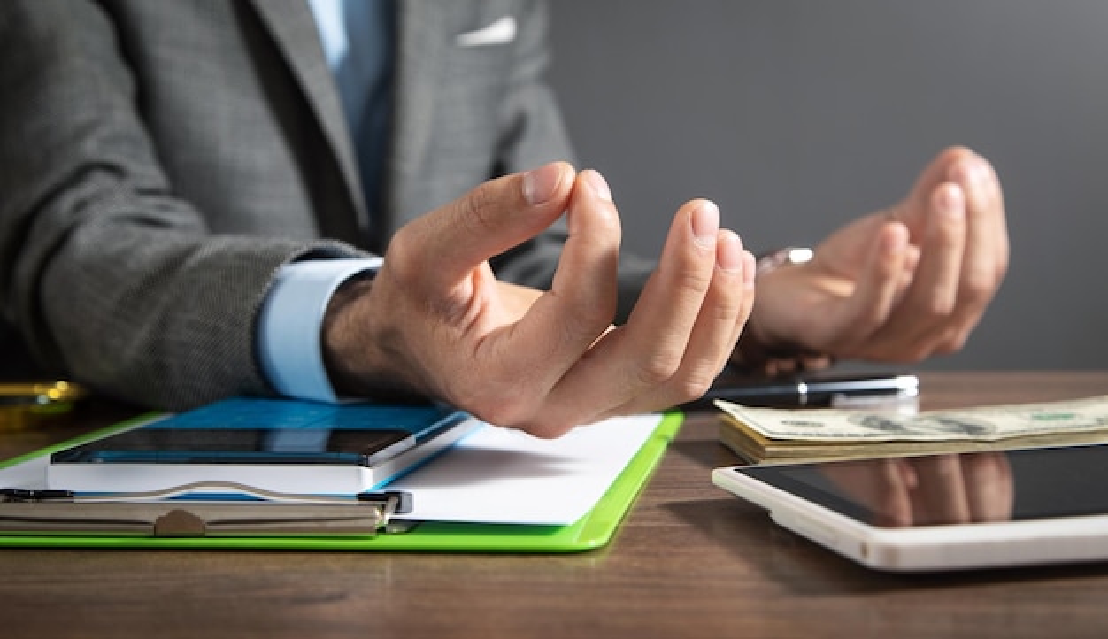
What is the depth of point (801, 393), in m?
0.814
